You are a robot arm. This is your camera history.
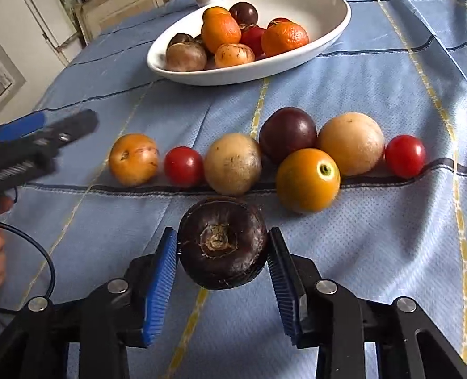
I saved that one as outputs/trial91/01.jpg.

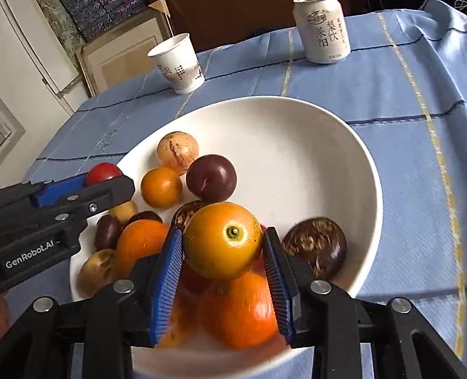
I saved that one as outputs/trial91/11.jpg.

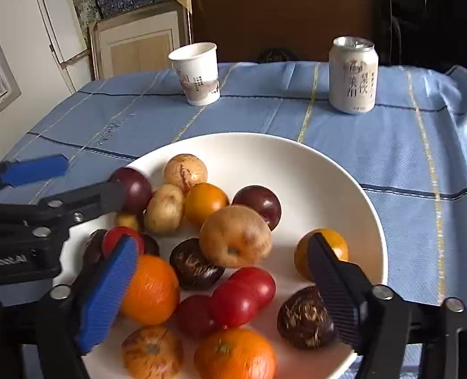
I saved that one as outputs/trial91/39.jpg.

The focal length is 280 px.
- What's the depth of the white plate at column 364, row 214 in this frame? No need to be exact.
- approx. 19 centimetres
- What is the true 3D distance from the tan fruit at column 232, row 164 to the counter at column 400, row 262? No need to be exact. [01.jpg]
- approx. 12 centimetres
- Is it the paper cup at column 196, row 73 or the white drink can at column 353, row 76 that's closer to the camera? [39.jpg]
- the white drink can
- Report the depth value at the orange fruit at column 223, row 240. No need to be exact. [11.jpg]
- approx. 11 centimetres
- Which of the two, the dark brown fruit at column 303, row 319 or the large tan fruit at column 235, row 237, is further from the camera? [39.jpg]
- the large tan fruit
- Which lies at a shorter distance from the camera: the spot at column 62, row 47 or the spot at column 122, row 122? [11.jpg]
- the spot at column 122, row 122
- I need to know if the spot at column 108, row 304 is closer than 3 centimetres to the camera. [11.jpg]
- no
